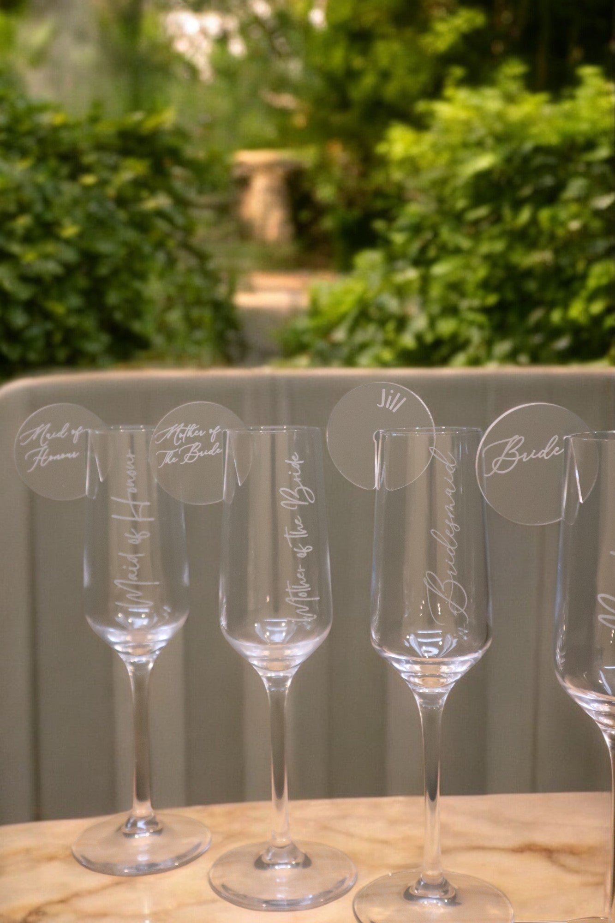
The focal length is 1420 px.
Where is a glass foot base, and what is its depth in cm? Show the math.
Position in the image: (282, 879)
Edge pixels: (210, 879), (355, 876)
Size in the image = √((355 - 210)² + (879 - 876)²) = 145 px
True size ≈ 6.0 cm
Depth = focal length × true size / size in the image = 1420 × 6.0 / 145 = 58.8 cm
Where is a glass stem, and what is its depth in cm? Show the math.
Position in the image: (430, 759)
Edge pixels: (430, 691), (432, 898)
Size in the image = √((432 - 430)² + (898 - 691)²) = 207 px
True size ≈ 8.2 cm
Depth = focal length × true size / size in the image = 1420 × 8.2 / 207 = 56.3 cm
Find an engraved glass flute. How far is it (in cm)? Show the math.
Position in the image: (276, 640)
Edge pixels: (272, 426), (283, 906)
Size in the image = √((283 - 272)² + (906 - 426)²) = 480 px
True size ≈ 19.8 cm
Depth = focal length × true size / size in the image = 1420 × 19.8 / 480 = 58.6 cm
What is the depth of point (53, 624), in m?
0.839
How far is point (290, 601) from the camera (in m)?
0.581
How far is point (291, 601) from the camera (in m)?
0.581
